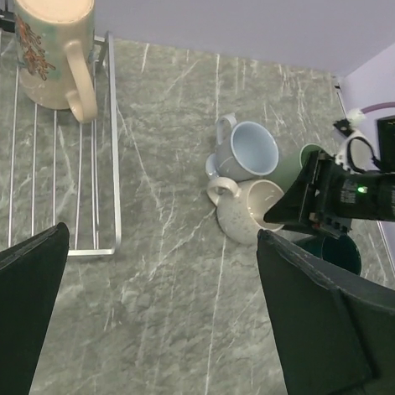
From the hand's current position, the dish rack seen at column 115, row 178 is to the left.
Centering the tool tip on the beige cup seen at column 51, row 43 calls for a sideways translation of 5 inches to the left.
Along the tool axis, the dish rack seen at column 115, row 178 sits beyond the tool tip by 9 inches.
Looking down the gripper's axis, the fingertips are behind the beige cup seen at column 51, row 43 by 9 inches.
